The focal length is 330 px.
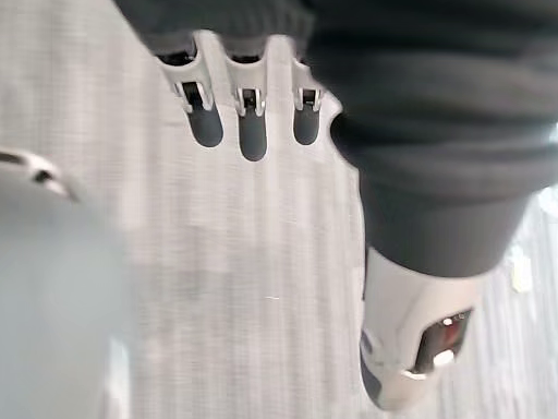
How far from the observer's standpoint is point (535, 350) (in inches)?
46.03

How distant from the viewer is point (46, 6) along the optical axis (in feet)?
1.667

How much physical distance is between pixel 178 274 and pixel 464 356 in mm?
899

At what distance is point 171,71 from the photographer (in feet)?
0.425

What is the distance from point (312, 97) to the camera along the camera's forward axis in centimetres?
15.2

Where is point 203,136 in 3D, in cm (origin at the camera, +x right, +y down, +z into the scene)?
(-3.7, -3.6, 16.7)

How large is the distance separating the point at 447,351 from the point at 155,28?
112mm

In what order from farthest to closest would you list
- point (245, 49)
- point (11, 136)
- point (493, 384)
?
point (493, 384) > point (11, 136) > point (245, 49)

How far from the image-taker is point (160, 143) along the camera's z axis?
57.4 cm

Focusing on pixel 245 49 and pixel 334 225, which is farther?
pixel 334 225

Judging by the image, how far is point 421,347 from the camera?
7.7 centimetres

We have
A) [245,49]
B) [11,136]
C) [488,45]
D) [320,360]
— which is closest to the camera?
[488,45]

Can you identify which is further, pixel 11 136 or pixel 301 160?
pixel 301 160

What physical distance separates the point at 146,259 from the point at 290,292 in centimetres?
29.0

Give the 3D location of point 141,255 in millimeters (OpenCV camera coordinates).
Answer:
(-219, 74, 546)

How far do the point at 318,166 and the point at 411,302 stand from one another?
69.5 cm

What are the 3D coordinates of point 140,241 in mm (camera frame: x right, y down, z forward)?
(-221, 51, 547)

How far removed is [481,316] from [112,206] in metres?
1.080

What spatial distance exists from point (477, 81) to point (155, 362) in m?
0.602

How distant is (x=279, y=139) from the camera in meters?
0.707

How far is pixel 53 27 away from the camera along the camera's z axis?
51.1cm

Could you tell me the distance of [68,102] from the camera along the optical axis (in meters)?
0.517

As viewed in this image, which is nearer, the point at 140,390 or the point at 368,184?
the point at 368,184
